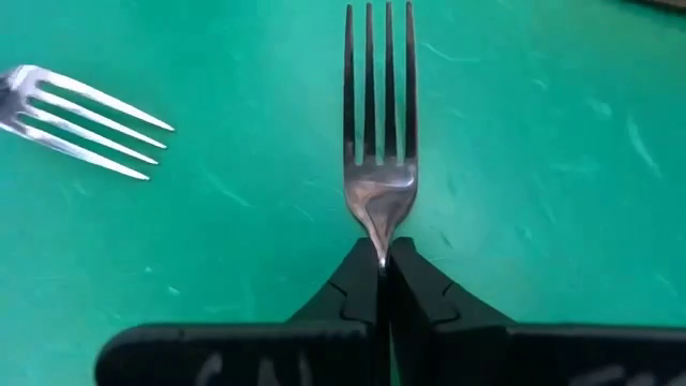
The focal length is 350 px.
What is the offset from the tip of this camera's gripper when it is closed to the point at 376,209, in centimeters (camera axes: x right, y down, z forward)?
(-0.1, -1.4, 0.2)

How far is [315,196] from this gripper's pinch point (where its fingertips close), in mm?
32

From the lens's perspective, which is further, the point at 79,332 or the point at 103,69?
the point at 103,69

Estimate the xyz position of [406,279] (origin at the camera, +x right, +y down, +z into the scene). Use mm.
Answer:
(13, 19, 77)

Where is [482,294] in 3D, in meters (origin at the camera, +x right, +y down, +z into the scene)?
(0.044, 0.032, 0.112)

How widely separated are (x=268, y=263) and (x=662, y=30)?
0.534 feet

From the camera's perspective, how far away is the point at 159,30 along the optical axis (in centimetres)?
15.0

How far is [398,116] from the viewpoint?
126 millimetres

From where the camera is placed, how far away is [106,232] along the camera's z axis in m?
0.132

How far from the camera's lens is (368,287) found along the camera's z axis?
73 mm

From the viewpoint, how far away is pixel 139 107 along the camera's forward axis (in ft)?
0.467

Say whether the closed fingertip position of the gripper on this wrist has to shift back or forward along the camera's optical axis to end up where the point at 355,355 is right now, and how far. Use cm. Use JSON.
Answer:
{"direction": "back", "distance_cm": 7.4}

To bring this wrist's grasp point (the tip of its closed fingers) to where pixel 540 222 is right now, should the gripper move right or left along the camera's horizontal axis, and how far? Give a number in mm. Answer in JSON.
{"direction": "right", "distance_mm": 54}

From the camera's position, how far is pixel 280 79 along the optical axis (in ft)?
0.451

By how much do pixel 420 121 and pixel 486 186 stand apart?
32 millimetres

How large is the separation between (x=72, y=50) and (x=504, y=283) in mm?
198

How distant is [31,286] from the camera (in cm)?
13.0

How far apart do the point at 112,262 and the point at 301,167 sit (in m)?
0.079

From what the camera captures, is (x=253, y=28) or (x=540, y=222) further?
(x=253, y=28)

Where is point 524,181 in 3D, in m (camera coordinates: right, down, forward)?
(0.060, -0.004, 0.118)

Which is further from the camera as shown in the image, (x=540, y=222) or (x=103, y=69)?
(x=103, y=69)

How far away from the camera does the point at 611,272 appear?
0.109 metres

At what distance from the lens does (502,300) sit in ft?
0.363

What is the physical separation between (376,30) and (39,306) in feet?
0.539

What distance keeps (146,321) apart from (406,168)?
4.13 inches
